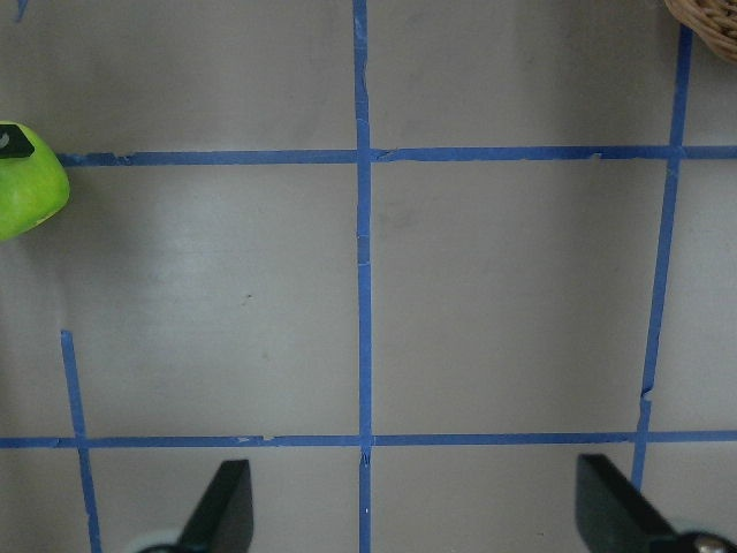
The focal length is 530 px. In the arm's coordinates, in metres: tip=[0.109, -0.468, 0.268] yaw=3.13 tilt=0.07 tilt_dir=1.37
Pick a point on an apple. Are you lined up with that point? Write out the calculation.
Apple: at (35, 183)
Spot straight below the gripper: (391, 294)
Gap right in the image ~ -0.240 m
Gap up in the image ~ 0.092 m
Image right, in the arm's axes = (cos(yaw), sin(yaw)) = (cos(3.13), sin(3.13)) = (-1.000, 0.012)
Image up, in the arm's axes = (-sin(yaw), cos(yaw)) = (-0.012, -1.000)
Move = gap right * image right + gap up * image up = -0.240 * (-1.000, 0.012) + 0.092 * (-0.012, -1.000) = (0.239, -0.095) m
Target = tip + move = (0.109, -0.468) + (0.239, -0.095) = (0.348, -0.563) m
Length of the move = sqrt(0.239**2 + (-0.095)**2) = 0.257 m
Lined up (within 0.02 m)? 0.257 >= 0.02, so no
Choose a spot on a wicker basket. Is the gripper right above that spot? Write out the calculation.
Wicker basket: at (697, 17)
Spot straight below the gripper: (391, 294)
Gap right in the image ~ 0.185 m
Gap up in the image ~ 0.182 m
Image right, in the arm's axes = (cos(yaw), sin(yaw)) = (cos(3.13), sin(3.13)) = (-1.000, 0.012)
Image up, in the arm's axes = (-sin(yaw), cos(yaw)) = (-0.012, -1.000)
Move = gap right * image right + gap up * image up = 0.185 * (-1.000, 0.012) + 0.182 * (-0.012, -1.000) = (-0.187, -0.180) m
Target = tip + move = (0.109, -0.468) + (-0.187, -0.180) = (-0.078, -0.648) m
Length of the move = sqrt((-0.187)**2 + (-0.180)**2) = 0.260 m
Lined up (within 0.02 m)? 0.260 >= 0.02, so no
